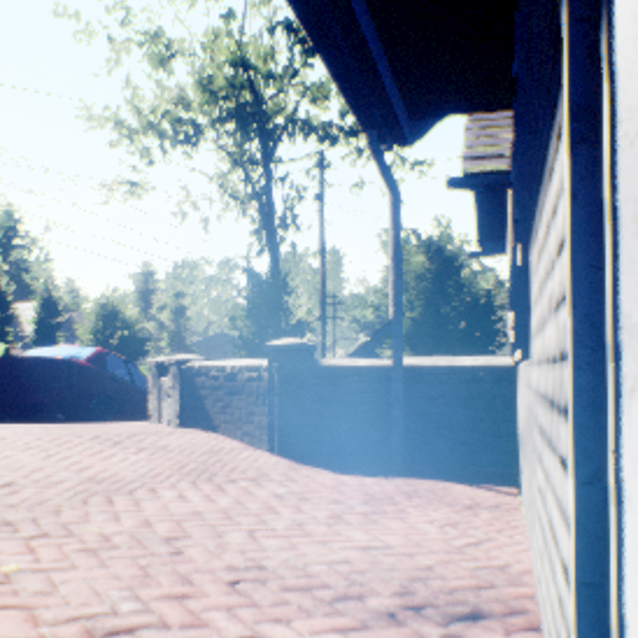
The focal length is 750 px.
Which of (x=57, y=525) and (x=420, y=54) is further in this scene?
(x=420, y=54)

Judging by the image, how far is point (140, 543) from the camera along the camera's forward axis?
3928 mm

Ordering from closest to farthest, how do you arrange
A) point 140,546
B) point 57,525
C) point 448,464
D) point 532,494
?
1. point 532,494
2. point 140,546
3. point 57,525
4. point 448,464

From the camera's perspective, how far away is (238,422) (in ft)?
26.5

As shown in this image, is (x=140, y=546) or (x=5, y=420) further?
(x=5, y=420)

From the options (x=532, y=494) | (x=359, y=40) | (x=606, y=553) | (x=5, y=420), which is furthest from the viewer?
(x=5, y=420)

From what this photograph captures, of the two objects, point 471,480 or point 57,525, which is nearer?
point 57,525

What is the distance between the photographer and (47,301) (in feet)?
193

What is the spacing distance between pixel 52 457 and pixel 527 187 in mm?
4848

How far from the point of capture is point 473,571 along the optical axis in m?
3.66

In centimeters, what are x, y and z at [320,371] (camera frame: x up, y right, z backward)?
(-54, -1, -740)

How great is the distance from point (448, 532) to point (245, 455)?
314 centimetres

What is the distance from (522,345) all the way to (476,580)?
1124mm

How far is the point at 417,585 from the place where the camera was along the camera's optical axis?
3391 mm

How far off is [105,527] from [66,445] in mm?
3103

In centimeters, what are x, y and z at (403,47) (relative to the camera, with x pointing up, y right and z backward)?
(215, 66, -608)

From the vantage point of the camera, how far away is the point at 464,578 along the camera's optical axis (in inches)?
139

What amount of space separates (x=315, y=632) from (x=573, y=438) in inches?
73.9

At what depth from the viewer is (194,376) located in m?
8.97

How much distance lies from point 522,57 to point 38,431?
7052mm

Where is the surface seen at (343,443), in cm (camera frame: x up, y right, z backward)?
(-124, 22, -732)

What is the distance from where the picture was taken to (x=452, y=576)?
3.56m

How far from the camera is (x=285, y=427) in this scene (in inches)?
294
